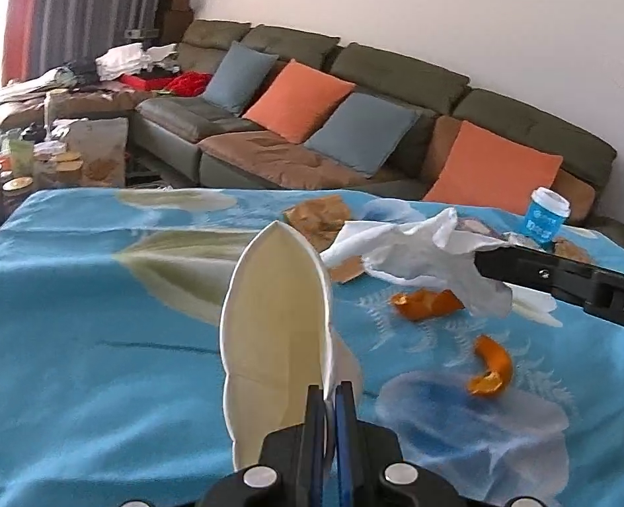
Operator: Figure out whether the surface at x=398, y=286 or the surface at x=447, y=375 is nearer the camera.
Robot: the surface at x=447, y=375
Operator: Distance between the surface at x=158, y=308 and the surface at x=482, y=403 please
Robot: roughly 21.5 centimetres
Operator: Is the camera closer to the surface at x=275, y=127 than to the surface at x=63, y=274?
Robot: no
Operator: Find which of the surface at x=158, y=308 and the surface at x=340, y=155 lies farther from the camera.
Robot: the surface at x=340, y=155
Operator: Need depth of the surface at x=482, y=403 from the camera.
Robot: roughly 23.1 centimetres
